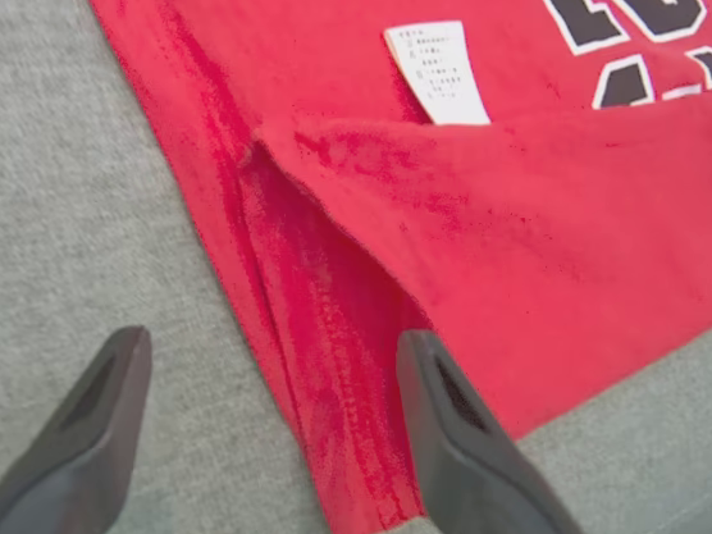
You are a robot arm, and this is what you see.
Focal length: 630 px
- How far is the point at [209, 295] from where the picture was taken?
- 0.139m
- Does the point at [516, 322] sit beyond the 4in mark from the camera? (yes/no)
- yes
